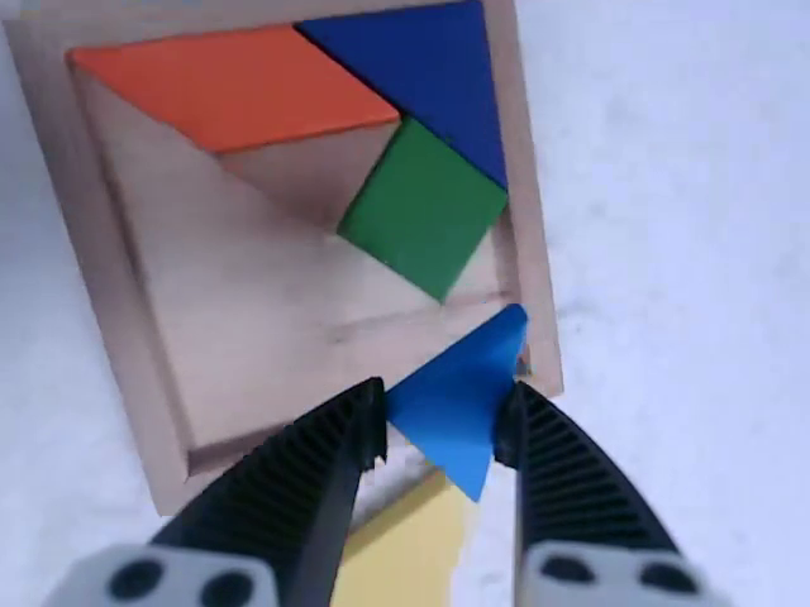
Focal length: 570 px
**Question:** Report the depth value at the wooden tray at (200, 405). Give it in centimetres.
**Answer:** 15.3cm

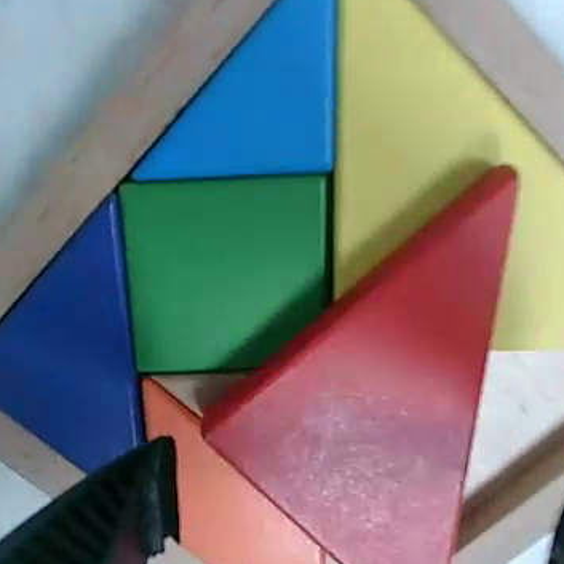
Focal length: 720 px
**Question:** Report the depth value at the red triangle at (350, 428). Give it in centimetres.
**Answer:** 12.8cm

